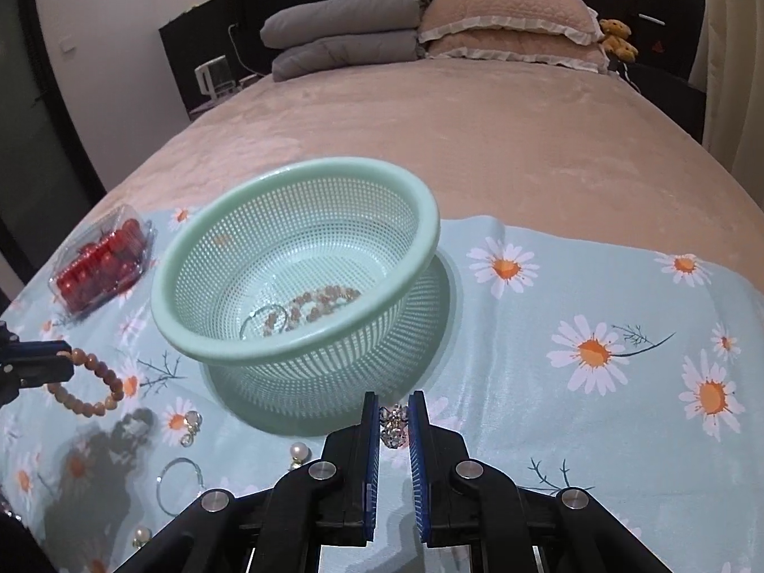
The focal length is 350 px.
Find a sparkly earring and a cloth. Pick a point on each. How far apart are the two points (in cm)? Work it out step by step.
Sparkly earring: at (394, 427), depth ~ 21.0 cm
Cloth: at (614, 421), depth ~ 17.6 cm
Difference in the image plane ~ 13.6 cm
Depth difference = 21.0 - 17.6 = 3.4 cm
Total distance = sqrt(difference in the image plane**2 + depth difference**2) = sqrt(13.6**2 + 3.4**2) = 14.0 cm
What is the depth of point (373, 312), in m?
0.17
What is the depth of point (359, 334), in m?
0.20
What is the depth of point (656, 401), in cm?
17.3
